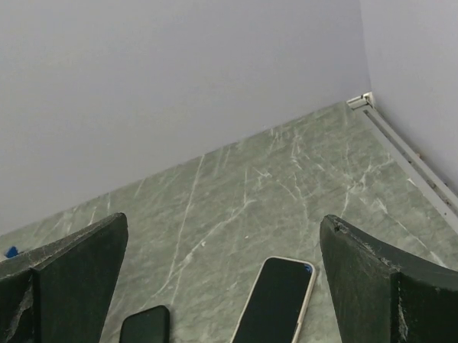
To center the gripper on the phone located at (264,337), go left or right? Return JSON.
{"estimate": "right"}
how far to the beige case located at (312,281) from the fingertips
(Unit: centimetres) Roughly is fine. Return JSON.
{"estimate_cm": 32}
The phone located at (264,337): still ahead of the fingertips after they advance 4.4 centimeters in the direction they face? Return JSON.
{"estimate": false}
